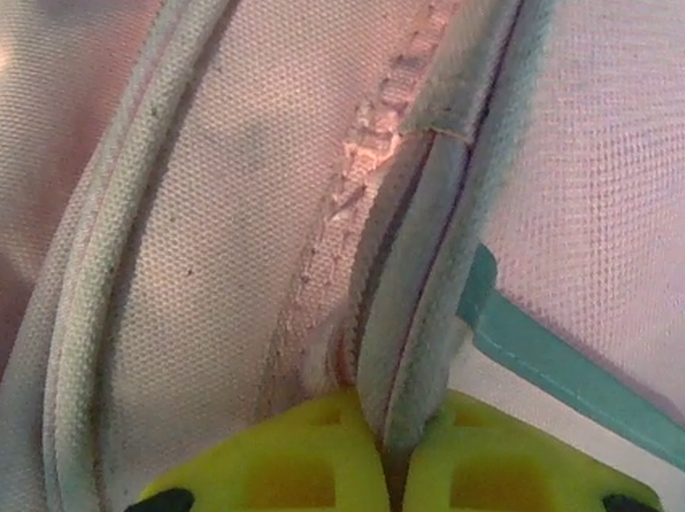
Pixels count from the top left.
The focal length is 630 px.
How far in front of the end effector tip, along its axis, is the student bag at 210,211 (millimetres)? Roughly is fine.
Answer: 13 mm
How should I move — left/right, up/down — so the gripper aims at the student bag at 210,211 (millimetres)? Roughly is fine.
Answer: left: 27 mm and up: 29 mm
